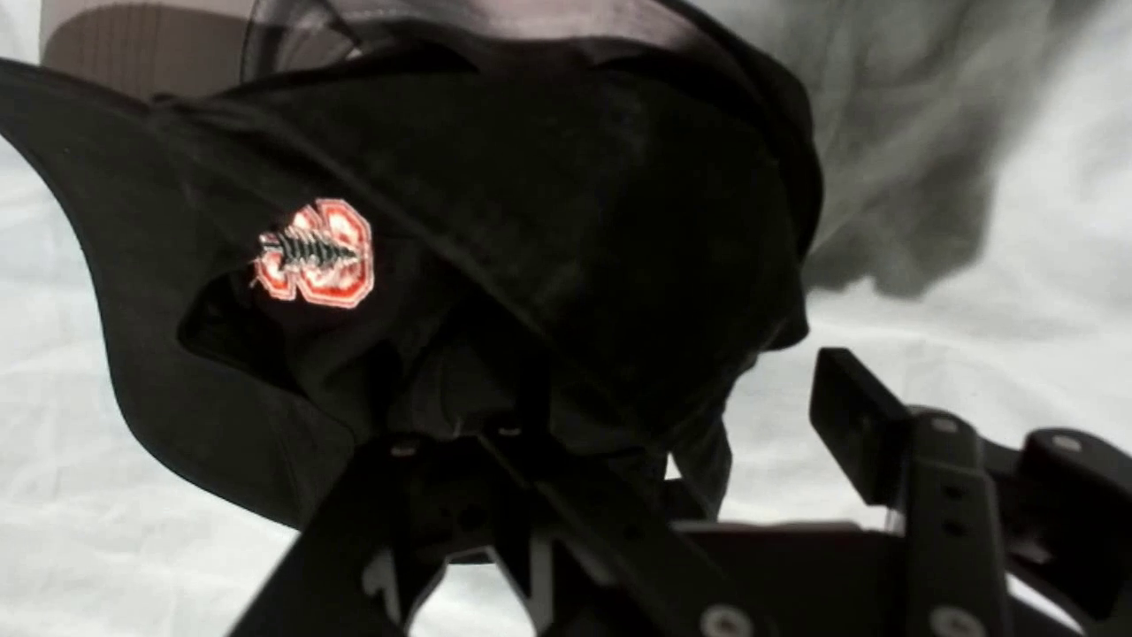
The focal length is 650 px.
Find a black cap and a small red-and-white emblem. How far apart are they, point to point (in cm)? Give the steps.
Black cap: pixel (636, 203), depth ≈ 12.2 cm
Small red-and-white emblem: pixel (319, 251), depth ≈ 21.4 cm
Difference across the image ≈ 9.5 cm
Depth difference = 21.4 − 12.2 = 9.2 cm
Distance = √(difference across the image² + depth difference²) = √(9.5² + 9.2²) = 13.2 cm
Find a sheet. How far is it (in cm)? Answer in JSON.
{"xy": [1016, 380], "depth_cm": 21.8}
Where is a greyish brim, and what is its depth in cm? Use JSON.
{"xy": [141, 53], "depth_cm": 22.2}
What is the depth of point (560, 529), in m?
0.091
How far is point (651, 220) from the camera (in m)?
0.123
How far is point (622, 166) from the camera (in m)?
0.123
